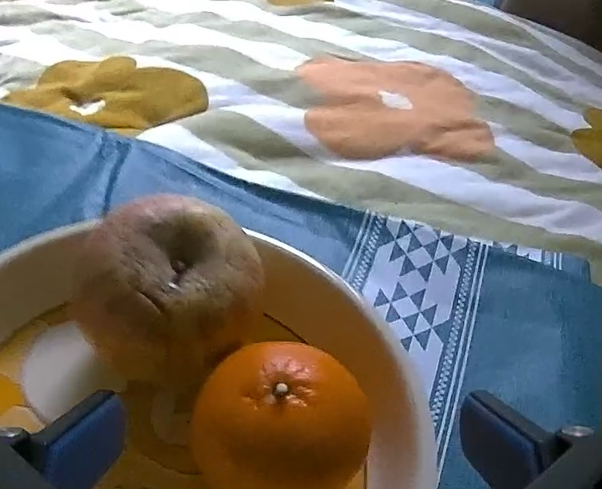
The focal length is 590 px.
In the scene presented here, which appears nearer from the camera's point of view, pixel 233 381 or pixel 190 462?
pixel 233 381

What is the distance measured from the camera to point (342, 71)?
2.758 feet

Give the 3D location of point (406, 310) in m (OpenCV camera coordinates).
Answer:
(0.052, 0.032, 0.289)

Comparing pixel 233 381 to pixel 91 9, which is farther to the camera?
pixel 91 9

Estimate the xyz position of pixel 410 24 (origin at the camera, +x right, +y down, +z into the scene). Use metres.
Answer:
(0.195, -0.391, 0.991)

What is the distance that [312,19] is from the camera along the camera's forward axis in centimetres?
96.6

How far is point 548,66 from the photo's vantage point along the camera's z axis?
971 mm

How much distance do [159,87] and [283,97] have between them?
165 millimetres

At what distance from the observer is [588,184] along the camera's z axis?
0.722 m

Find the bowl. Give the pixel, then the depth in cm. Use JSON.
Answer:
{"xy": [394, 432], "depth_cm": 20.8}

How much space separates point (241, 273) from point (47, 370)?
9.6 centimetres

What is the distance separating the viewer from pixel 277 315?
25.8 centimetres

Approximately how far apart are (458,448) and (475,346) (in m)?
0.059

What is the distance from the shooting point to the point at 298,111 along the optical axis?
2.467ft

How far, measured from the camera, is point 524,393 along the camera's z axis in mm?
253

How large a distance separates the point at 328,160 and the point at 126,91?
0.283 meters

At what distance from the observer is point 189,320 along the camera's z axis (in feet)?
0.643

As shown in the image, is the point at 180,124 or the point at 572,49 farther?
the point at 572,49
